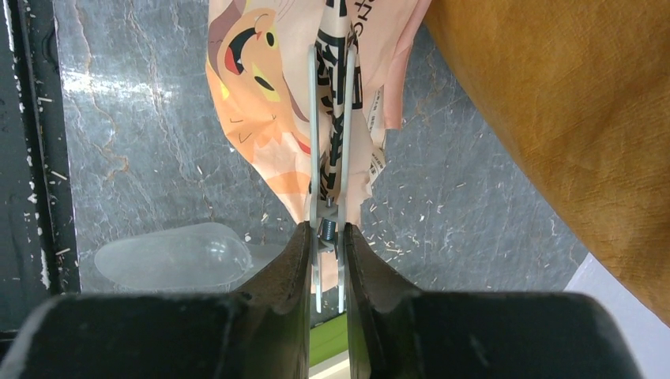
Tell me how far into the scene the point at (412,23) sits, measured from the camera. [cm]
Around 18.3cm.
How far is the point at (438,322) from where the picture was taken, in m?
0.033m or so.
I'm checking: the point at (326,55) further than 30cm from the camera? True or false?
false
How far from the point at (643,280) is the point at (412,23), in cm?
Looks like 15.4cm.
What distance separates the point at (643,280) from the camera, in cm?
The depth is 12.5cm.
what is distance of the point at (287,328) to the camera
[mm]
I'd say 55mm.
